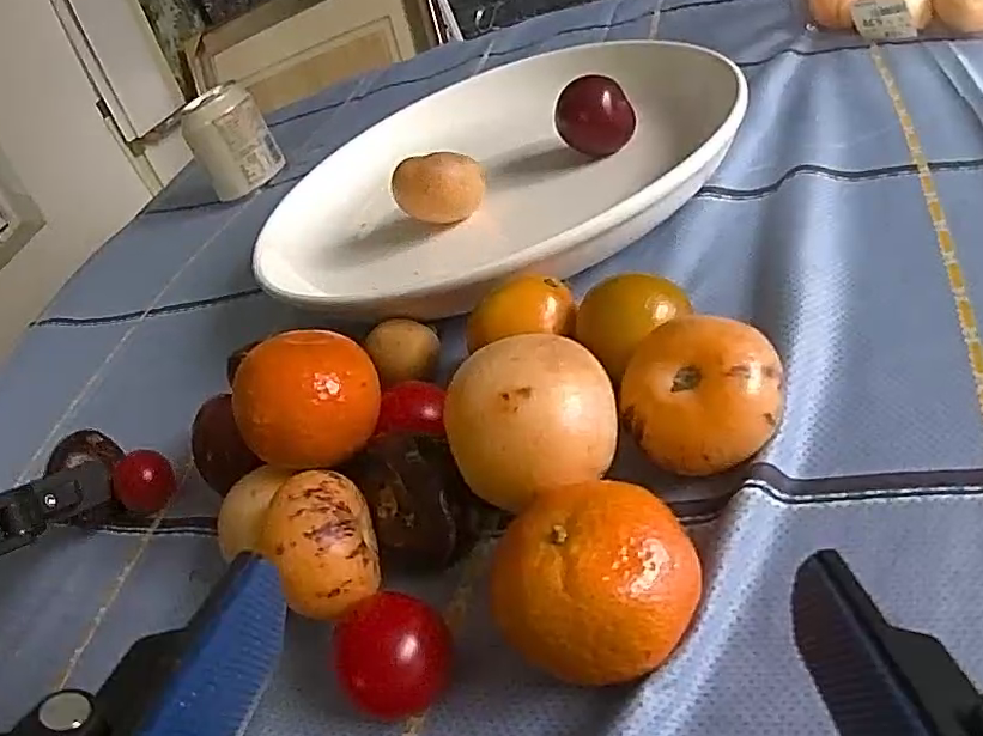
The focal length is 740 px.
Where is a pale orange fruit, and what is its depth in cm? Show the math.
Location: (437, 188)
Edges: (394, 199), (486, 181)
Size in pixels = √((486 - 394)² + (199 - 181)²) = 94 px
Physical size ≈ 4.5 cm
Distance = focal length · physical size / size in pixels = 740 · 4.5 / 94 = 35.4 cm
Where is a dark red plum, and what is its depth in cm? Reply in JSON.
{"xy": [596, 116], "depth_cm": 34.0}
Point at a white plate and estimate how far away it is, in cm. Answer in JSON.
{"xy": [668, 84], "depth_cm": 37.0}
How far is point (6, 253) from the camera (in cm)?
117.1
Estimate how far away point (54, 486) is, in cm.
24.0
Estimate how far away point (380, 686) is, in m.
0.160
